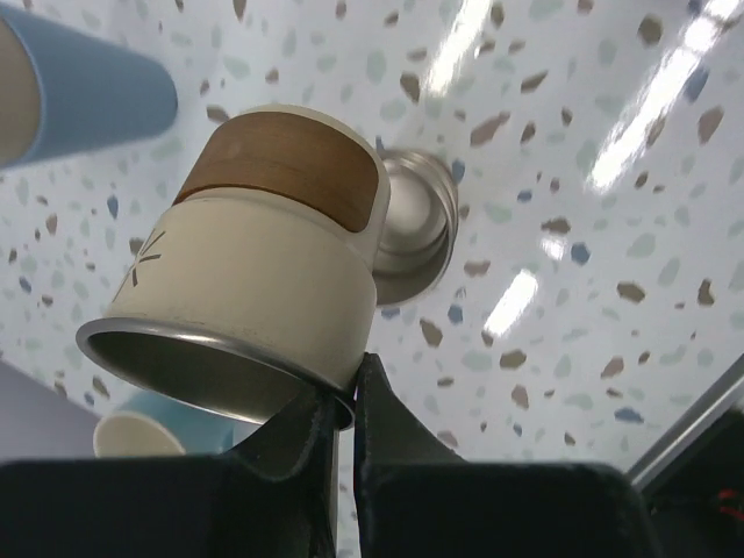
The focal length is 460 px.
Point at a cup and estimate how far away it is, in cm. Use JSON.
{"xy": [154, 424], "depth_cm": 32.0}
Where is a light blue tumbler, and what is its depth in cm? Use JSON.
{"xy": [99, 95], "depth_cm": 26.6}
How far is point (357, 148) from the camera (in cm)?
13.8
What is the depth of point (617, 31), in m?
0.272
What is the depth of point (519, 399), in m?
0.366
